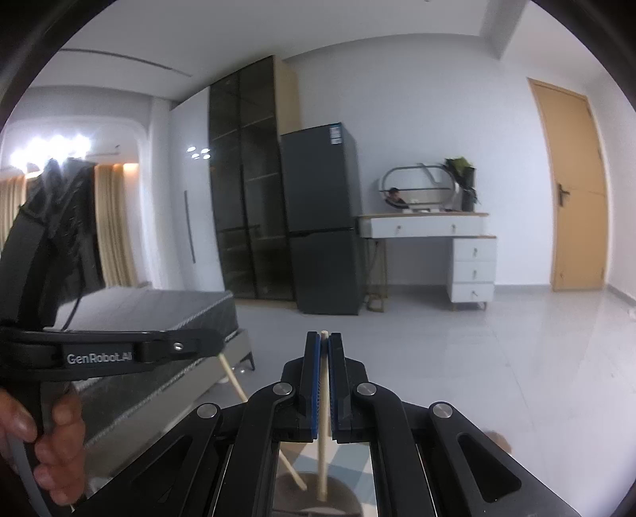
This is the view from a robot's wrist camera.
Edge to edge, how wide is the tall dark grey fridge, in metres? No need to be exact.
Just about 0.5 m.

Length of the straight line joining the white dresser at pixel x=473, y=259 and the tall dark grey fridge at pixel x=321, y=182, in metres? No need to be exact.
1.2 m or so.

